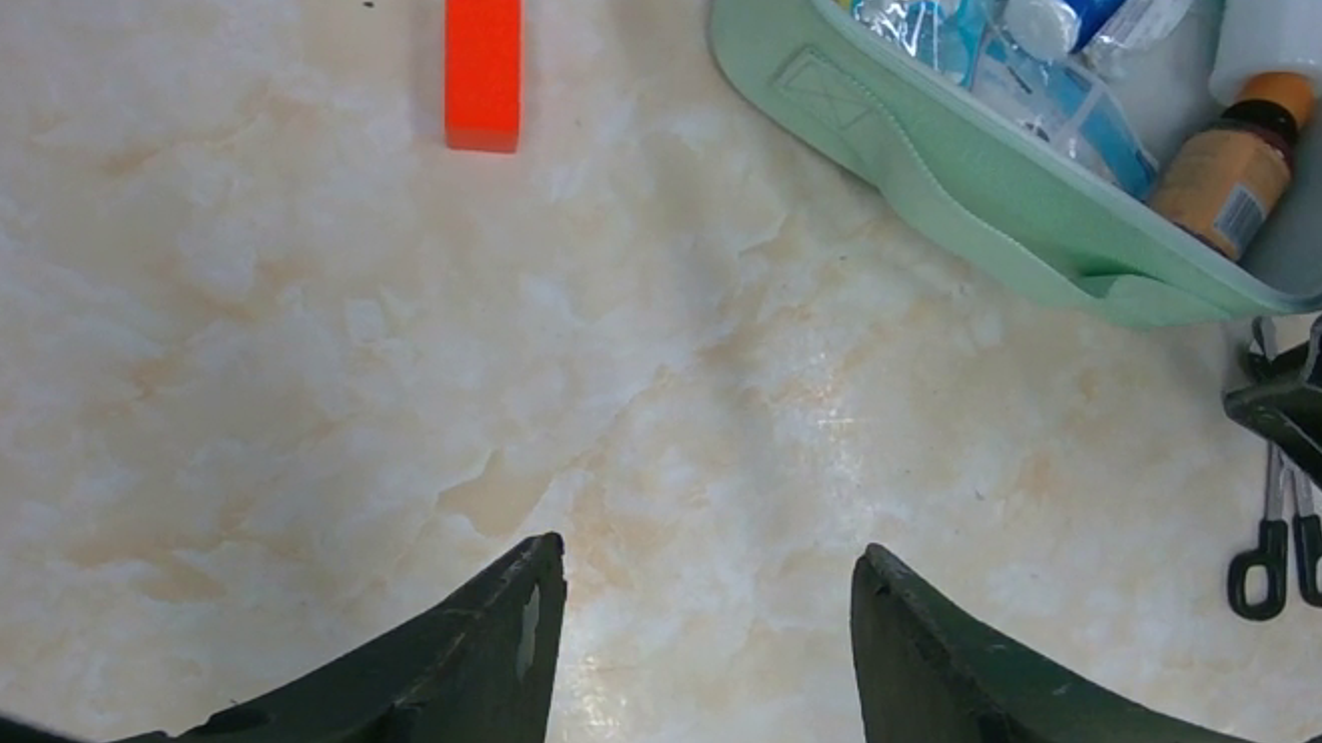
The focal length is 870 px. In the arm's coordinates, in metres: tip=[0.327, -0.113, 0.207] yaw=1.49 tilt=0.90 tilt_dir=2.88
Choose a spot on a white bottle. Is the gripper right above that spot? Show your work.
White bottle: pixel (1282, 19)
Going straight down, the gripper lands at: (587, 507)
Error right in the picture ≈ 0.274 m
Error up in the picture ≈ 0.198 m
Picture right, in the arm's axes = (cos(yaw), sin(yaw)) = (cos(1.49), sin(1.49)) = (0.081, 0.997)
Picture up, in the arm's axes = (-sin(yaw), cos(yaw)) = (-0.997, 0.081)
Move = error right * picture right + error up * picture up = 0.274 * (0.081, 0.997) + 0.198 * (-0.997, 0.081) = (-0.175, 0.289) m
New position = tip + move = (0.327, -0.113) + (-0.175, 0.289) = (0.152, 0.176) m
Length of the move = sqrt((-0.175)^2 + 0.289^2) = 0.338 m
Lined up (within 0.02 m)? 0.338 >= 0.02, so no
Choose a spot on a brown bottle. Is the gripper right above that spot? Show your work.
Brown bottle: pixel (1224, 183)
Going straight down, the gripper lands at: (587, 507)
Error right in the picture ≈ 0.244 m
Error up in the picture ≈ 0.128 m
Picture right, in the arm's axes = (cos(yaw), sin(yaw)) = (cos(1.49), sin(1.49)) = (0.081, 0.997)
Picture up, in the arm's axes = (-sin(yaw), cos(yaw)) = (-0.997, 0.081)
Move = error right * picture right + error up * picture up = 0.244 * (0.081, 0.997) + 0.128 * (-0.997, 0.081) = (-0.108, 0.254) m
New position = tip + move = (0.327, -0.113) + (-0.108, 0.254) = (0.219, 0.141) m
Length of the move = sqrt((-0.108)^2 + 0.254^2) = 0.276 m
Lined up (within 0.02 m)? 0.276 >= 0.02, so no
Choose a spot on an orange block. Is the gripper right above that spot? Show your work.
Orange block: pixel (487, 95)
Going straight down, the gripper lands at: (587, 507)
Error right in the picture ≈ -0.039 m
Error up in the picture ≈ 0.142 m
Picture right, in the arm's axes = (cos(yaw), sin(yaw)) = (cos(1.49), sin(1.49)) = (0.081, 0.997)
Picture up, in the arm's axes = (-sin(yaw), cos(yaw)) = (-0.997, 0.081)
Move = error right * picture right + error up * picture up = -0.039 * (0.081, 0.997) + 0.142 * (-0.997, 0.081) = (-0.145, -0.027) m
New position = tip + move = (0.327, -0.113) + (-0.145, -0.027) = (0.182, -0.140) m
Length of the move = sqrt((-0.145)^2 + (-0.027)^2) = 0.147 m
Lined up (within 0.02 m)? 0.147 >= 0.02, so no
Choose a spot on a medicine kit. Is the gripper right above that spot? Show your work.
Medicine kit: pixel (1118, 129)
Going straight down, the gripper lands at: (587, 507)
Error right in the picture ≈ 0.217 m
Error up in the picture ≈ 0.157 m
Picture right, in the arm's axes = (cos(yaw), sin(yaw)) = (cos(1.49), sin(1.49)) = (0.081, 0.997)
Picture up, in the arm's axes = (-sin(yaw), cos(yaw)) = (-0.997, 0.081)
Move = error right * picture right + error up * picture up = 0.217 * (0.081, 0.997) + 0.157 * (-0.997, 0.081) = (-0.139, 0.229) m
New position = tip + move = (0.327, -0.113) + (-0.139, 0.229) = (0.188, 0.116) m
Length of the move = sqrt((-0.139)^2 + 0.229^2) = 0.268 m
Lined up (within 0.02 m)? 0.268 >= 0.02, so no
